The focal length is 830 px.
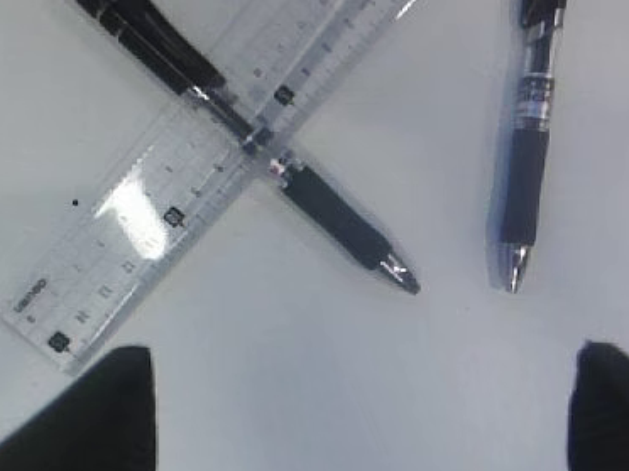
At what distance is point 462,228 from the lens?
274mm

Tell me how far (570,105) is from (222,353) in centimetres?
14.3

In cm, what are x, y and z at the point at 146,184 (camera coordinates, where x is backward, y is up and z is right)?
(-25.7, 1.6, -5.1)

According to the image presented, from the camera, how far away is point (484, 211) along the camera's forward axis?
275 millimetres

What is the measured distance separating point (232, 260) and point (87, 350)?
0.050 m

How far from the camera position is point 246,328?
0.263m

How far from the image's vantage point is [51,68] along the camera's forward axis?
0.837 ft

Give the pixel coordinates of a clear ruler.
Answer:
(215, 146)

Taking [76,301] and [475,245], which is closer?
[76,301]

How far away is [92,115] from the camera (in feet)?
0.843

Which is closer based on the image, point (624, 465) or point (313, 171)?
point (624, 465)

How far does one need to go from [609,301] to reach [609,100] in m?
0.069

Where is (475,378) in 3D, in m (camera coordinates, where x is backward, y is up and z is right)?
(-0.274, -0.047, 0.053)

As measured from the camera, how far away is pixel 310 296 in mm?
266

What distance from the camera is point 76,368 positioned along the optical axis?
25.6 centimetres

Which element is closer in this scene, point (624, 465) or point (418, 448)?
point (624, 465)

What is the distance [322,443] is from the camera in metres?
0.266

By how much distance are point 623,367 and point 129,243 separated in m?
0.176
